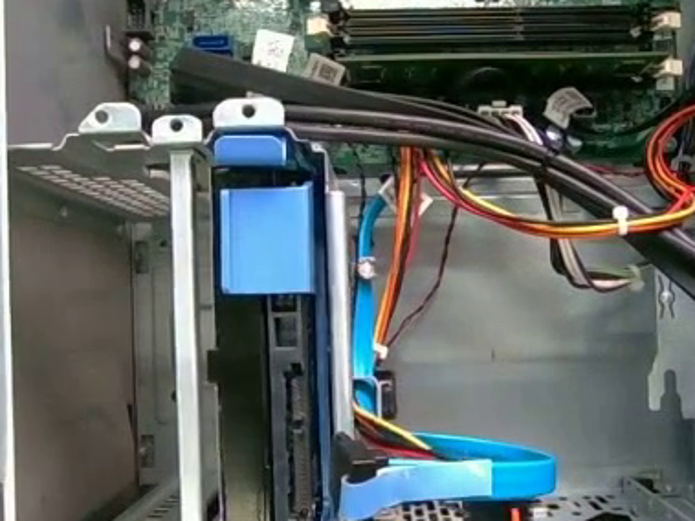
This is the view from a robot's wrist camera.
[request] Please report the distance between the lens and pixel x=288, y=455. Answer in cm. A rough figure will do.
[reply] 18 cm
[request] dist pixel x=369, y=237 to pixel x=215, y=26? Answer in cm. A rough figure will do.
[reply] 13 cm
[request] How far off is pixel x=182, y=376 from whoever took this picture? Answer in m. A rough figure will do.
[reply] 0.18 m
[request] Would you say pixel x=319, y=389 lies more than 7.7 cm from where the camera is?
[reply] yep
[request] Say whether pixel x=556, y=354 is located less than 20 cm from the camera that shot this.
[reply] nope
